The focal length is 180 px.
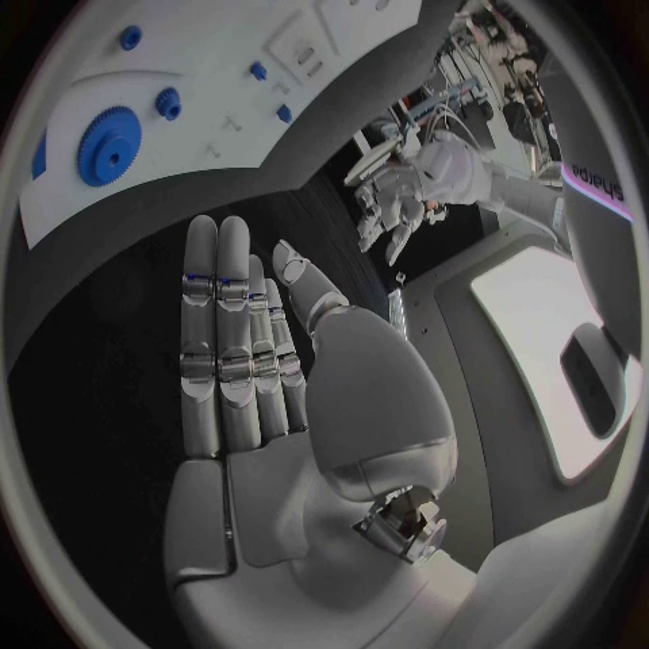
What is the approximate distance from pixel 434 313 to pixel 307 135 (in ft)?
8.156

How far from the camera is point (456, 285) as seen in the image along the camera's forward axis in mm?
2156

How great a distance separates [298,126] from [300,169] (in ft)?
0.869

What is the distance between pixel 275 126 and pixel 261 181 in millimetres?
193

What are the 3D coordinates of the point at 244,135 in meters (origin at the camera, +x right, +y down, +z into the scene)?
(-0.115, -0.230, 0.209)

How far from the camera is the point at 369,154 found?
130.2 centimetres

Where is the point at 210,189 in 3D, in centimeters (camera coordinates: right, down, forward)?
(-20.3, -19.9, 27.0)

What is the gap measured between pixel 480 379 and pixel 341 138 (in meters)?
1.895

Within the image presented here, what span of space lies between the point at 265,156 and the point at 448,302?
2.599m

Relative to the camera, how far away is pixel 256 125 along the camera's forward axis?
206 millimetres

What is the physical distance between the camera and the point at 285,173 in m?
0.488

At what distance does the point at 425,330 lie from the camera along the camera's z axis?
2.191 metres

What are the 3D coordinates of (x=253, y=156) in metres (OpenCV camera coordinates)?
(-0.126, -0.257, 0.280)

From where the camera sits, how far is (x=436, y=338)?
78.04 inches

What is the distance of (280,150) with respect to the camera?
345mm

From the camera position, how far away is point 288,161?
0.425 m

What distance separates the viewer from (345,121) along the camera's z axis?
1.283ft
